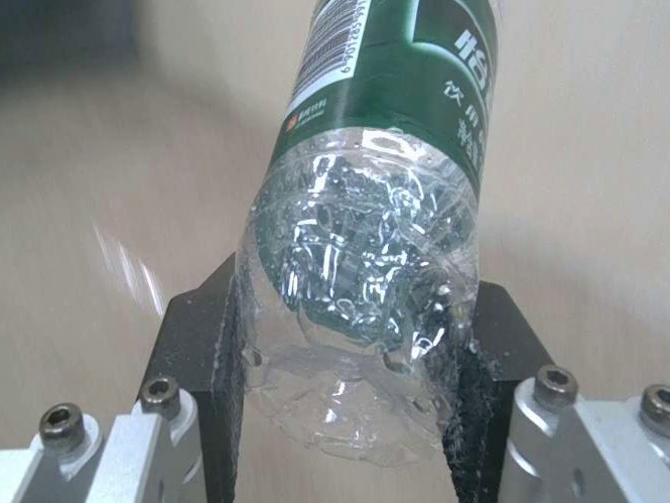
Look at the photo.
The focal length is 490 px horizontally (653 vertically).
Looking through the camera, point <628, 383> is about 47.3 cm away.
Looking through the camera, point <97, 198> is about 51.0 cm away.
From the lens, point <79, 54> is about 79.5 cm away.
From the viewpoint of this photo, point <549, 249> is 62.2 cm away.
